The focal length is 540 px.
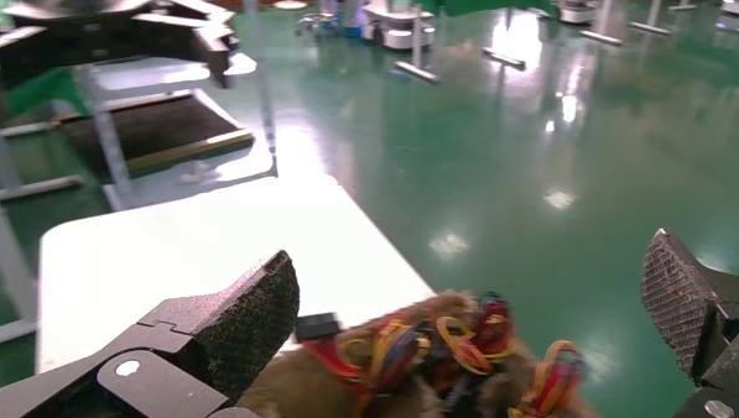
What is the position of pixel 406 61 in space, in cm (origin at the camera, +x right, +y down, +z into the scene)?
(31.8, -122.5, 446.8)

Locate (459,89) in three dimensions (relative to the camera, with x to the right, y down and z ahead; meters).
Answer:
(0.660, -0.865, 3.862)

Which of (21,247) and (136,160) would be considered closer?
(136,160)

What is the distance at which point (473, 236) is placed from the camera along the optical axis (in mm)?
2356

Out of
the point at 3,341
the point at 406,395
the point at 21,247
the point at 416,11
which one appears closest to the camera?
the point at 406,395

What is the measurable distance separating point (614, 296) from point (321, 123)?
2.045m

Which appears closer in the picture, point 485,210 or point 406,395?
point 406,395

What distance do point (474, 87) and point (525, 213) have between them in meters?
1.696

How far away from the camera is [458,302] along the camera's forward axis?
497mm

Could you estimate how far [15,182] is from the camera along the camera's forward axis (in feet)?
7.899

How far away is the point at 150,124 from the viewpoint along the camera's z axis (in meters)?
2.073

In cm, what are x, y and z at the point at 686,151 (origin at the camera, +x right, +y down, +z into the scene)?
(190.7, -34.9, 304.7)

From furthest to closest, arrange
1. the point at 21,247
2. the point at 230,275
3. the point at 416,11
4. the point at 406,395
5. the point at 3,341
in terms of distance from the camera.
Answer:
the point at 416,11
the point at 21,247
the point at 3,341
the point at 230,275
the point at 406,395

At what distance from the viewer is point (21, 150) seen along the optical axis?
2.880m

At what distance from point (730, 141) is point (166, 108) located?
3.209 m

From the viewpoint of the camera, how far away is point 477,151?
120.05 inches

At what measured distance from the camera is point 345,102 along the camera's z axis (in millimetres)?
3675

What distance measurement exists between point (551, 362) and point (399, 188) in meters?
2.334

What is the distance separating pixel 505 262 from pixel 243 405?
1.889 m

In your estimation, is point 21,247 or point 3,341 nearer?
point 3,341

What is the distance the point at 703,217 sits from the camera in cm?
248.3

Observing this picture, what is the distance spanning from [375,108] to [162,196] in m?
2.028

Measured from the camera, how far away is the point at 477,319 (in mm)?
443
